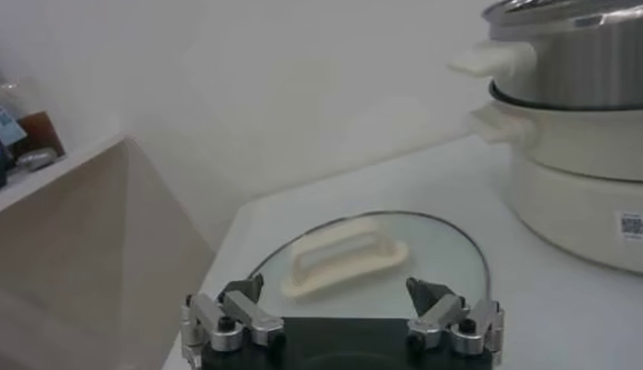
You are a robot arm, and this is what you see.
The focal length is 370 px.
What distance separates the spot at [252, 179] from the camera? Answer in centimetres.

I'd estimate 70.9cm.

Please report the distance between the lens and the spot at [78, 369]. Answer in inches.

The camera is 36.4in from the spot at [78, 369].

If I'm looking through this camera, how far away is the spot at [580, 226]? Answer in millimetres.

303mm from the camera.

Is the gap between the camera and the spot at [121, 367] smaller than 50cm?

No

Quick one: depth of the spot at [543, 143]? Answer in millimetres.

Maybe 300mm.

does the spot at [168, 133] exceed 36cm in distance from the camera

Yes

